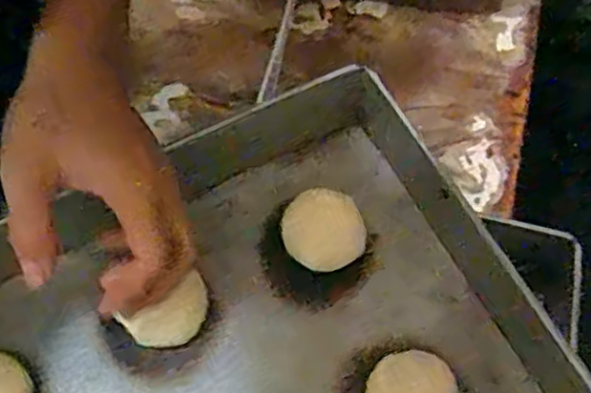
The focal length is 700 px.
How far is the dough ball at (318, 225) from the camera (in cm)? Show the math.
Edge pixels: (280, 230), (367, 230)
Real size ≈ 5.9 cm
Size in pixels = 367 − 280 = 87 px
Distance = focal length × real size / size in pixels = 700 × 5.9 / 87 = 47.5 cm
